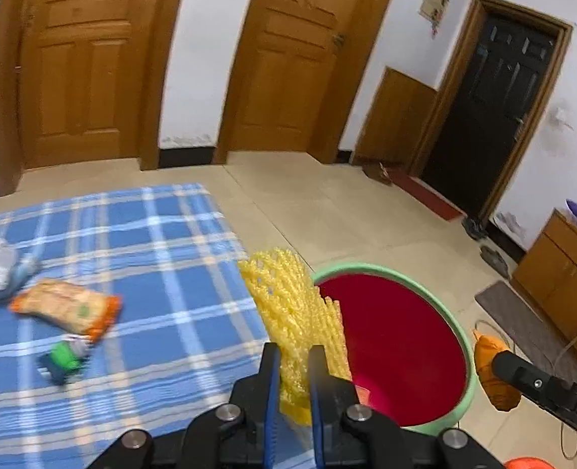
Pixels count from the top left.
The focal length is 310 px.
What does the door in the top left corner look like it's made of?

It looks like it's made of brown wood.

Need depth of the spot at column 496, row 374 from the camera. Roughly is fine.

Close to 147 millimeters.

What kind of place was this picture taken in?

It was taken indoors, in a room with a pale tiled floor, white walls and several doors.

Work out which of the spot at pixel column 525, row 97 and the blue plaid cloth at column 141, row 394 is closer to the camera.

Going with the blue plaid cloth at column 141, row 394.

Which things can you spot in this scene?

I can see a plaid-covered table with a few small items on it, a fuzzy-looking yellow object by the black gripper, a red basin with a green rim, an orange object near another black arm, shoes on the floor and several doors.

